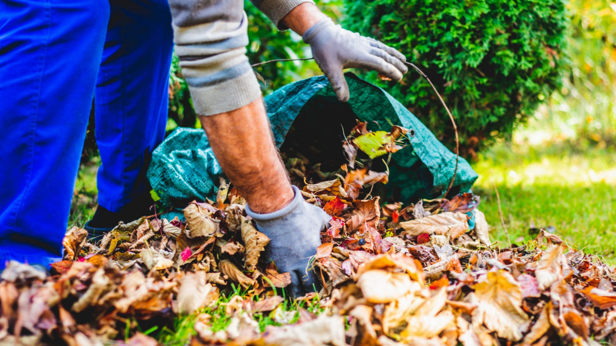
<question>To pick up the gray work glove at pixel 294,240, how wide is it across? Measure in mm. Roughly is fine. Answer in a sentence.</question>
<answer>The estimated width of the gray work glove at pixel 294,240 is 94 mm.</answer>
<question>From the image, estimate how long the ribbed cuff at pixel 225,95 really is. Measure in mm. Roughly is fine. Answer in a sentence.</question>
<answer>At its longest, the ribbed cuff at pixel 225,95 measures roughly 104 mm.</answer>
<question>Say how far the gray work glove at pixel 294,240 is from the dark shoe at pixel 115,218. Measure in mm. Roughly is fine. Answer in a sentence.</question>
<answer>The direct distance between the gray work glove at pixel 294,240 and the dark shoe at pixel 115,218 works out to 477 mm.</answer>
<question>Give me the range from the camera to the glove cuff at pixel 278,212. Measure in mm. Roughly is fine. Answer in a sentence.</question>
<answer>The distance between the camera and the glove cuff at pixel 278,212 comes out to 906 mm.</answer>
